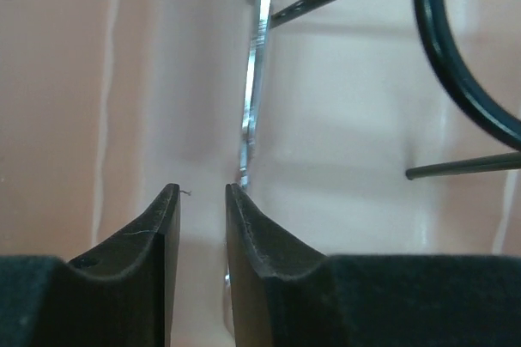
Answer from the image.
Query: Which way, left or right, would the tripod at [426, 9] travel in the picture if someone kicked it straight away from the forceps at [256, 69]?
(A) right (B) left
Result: A
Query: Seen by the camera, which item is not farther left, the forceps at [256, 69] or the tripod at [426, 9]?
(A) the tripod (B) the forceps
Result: A
